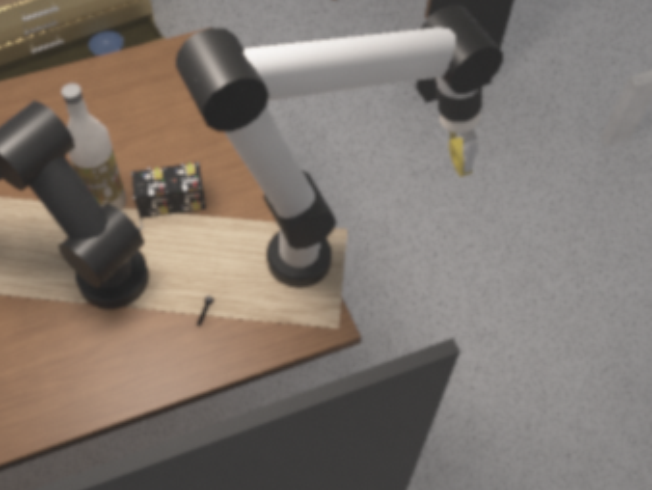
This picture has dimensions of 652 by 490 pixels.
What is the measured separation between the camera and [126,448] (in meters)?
2.22

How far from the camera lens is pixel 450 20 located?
1186 millimetres

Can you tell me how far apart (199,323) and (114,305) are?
15.3 centimetres

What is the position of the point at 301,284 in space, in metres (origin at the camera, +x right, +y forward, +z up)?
(-0.044, 1.440, -0.069)

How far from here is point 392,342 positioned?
2.42 meters

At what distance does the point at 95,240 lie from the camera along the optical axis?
4.287 ft

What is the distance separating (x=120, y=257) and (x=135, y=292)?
0.314 feet

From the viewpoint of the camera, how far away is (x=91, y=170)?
4.616 feet

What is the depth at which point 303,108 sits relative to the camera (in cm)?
292.1

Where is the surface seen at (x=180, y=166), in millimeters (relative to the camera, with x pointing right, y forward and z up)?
(-273, 1508, 147)

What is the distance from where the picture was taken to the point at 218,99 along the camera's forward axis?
985 millimetres

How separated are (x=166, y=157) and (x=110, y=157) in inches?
7.98

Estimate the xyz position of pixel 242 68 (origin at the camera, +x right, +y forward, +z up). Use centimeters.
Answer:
(-10.3, 98.8, 21.6)

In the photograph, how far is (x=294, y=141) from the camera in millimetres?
2835

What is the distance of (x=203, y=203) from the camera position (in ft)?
5.00
